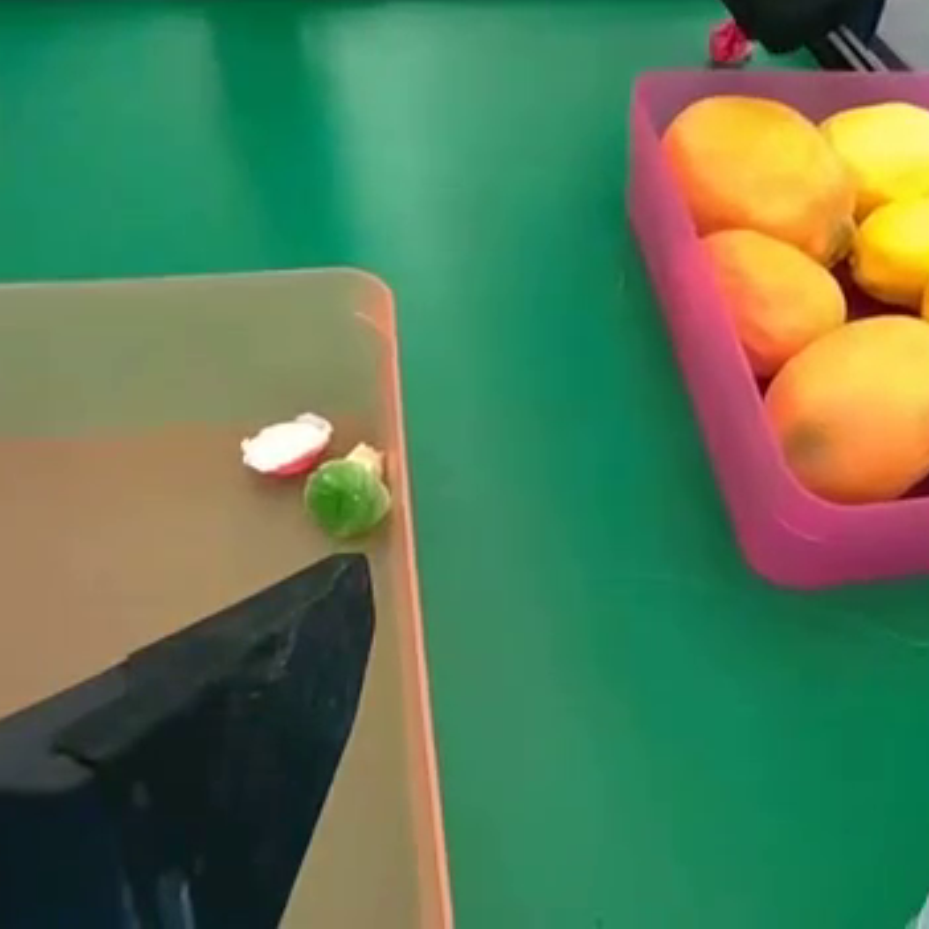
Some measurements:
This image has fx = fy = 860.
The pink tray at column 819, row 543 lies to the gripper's right.
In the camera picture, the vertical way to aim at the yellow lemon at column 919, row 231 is up.
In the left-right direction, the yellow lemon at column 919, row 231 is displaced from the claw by 5.6 inches to the right.
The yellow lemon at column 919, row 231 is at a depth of 15.3 inches.
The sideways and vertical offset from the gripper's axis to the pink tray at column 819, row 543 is 2.7 inches to the right and 3.0 inches down.
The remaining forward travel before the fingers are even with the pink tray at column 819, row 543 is 6.5 inches.
